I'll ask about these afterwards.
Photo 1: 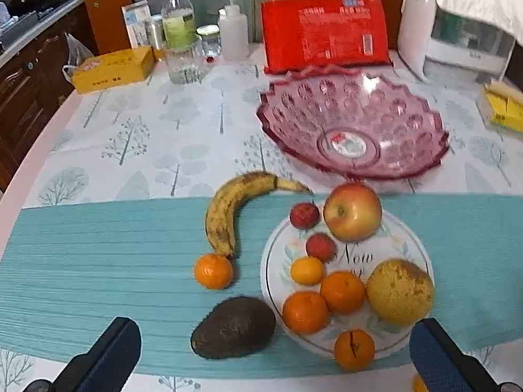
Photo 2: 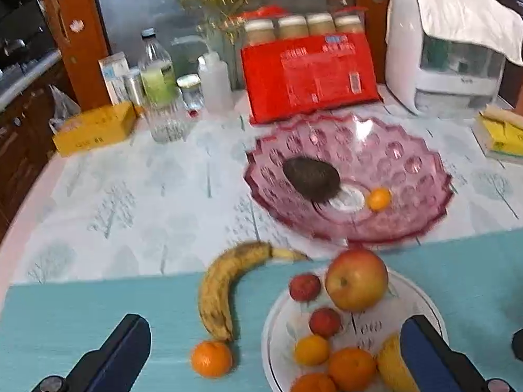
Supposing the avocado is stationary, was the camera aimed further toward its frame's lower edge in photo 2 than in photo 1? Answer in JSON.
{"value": "yes"}
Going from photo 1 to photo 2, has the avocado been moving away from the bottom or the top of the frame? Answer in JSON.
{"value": "the bottom"}
